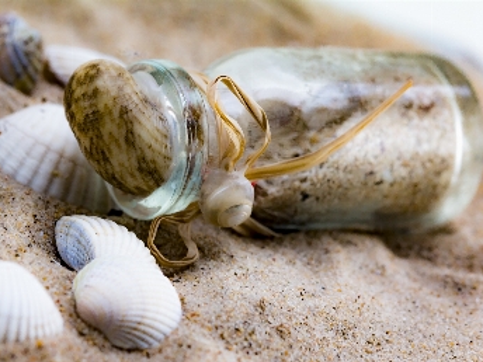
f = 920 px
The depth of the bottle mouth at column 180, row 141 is 19.8 cm.
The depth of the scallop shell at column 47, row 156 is 21.8 cm.
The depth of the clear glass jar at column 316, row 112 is 22.0 cm.
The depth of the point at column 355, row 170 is 22.6 cm.
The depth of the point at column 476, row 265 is 25.3 cm.
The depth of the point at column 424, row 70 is 24.2 cm.
